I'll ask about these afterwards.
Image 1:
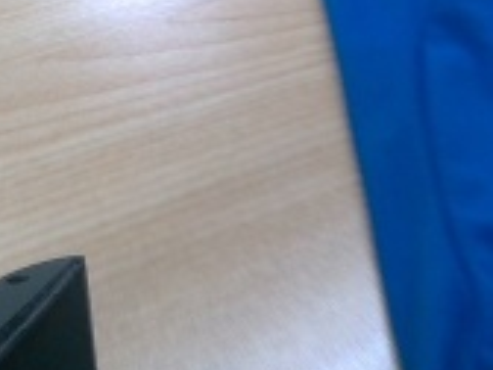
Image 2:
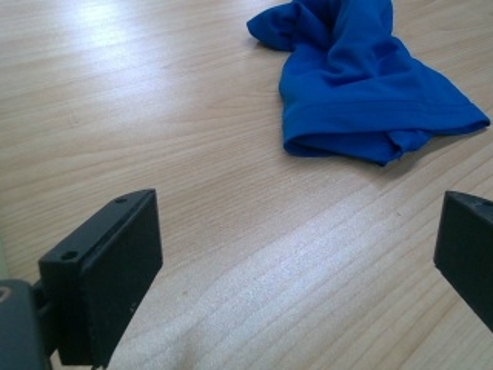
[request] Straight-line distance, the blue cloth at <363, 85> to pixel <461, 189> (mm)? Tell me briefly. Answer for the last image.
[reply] Roughly 87 mm in a straight line.
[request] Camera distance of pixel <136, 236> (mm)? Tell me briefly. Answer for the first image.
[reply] Estimated at 138 mm.
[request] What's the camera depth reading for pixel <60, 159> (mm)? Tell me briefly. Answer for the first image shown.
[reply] The camera is 152 mm from pixel <60, 159>.
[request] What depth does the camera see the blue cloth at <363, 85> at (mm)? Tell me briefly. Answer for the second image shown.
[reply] Its depth is about 202 mm.
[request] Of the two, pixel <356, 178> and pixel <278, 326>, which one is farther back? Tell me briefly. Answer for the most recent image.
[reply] Pixel <356, 178> is the more distant one.
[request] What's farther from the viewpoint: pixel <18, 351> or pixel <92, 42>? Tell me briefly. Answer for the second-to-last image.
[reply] Looks like pixel <92, 42>.
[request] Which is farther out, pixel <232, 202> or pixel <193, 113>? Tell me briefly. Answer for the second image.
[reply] Pixel <193, 113> is further.
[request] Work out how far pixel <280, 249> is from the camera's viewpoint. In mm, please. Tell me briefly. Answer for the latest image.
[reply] I'd estimate 165 mm.
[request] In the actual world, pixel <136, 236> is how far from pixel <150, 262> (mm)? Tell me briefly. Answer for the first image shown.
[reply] roughly 8 mm
